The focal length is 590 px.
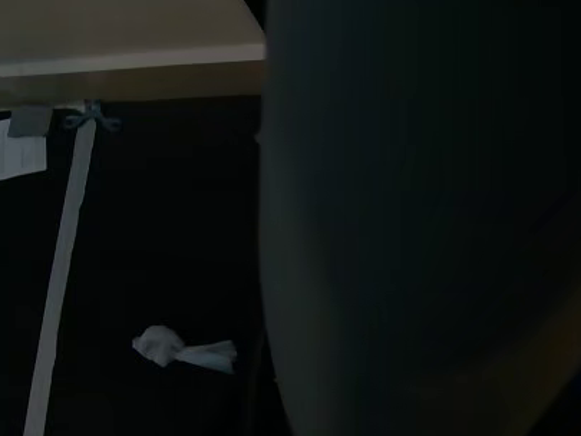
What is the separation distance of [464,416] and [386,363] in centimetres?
1.0

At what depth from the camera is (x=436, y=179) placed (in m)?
0.04

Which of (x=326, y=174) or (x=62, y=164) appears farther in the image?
(x=62, y=164)

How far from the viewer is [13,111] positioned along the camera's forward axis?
0.89 metres

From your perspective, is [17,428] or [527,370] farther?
[17,428]

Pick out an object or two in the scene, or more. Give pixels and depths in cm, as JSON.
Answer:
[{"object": "crumpled paper", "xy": [182, 350], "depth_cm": 70.8}]

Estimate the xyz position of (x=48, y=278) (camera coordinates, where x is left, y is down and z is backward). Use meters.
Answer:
(0.332, 0.084, -0.814)

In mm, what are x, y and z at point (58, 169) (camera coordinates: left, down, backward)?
(328, -67, -849)

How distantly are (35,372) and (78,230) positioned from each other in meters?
0.20

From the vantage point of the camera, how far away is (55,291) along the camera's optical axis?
2.638 feet

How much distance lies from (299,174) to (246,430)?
0.03 meters

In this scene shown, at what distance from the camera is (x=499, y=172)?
0.138 feet

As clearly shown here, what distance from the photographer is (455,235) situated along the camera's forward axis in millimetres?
45

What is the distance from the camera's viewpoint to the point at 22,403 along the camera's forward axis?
2.563 feet

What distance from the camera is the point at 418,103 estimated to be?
0.137 ft

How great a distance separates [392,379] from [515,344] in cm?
1.2

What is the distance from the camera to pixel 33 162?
865 mm
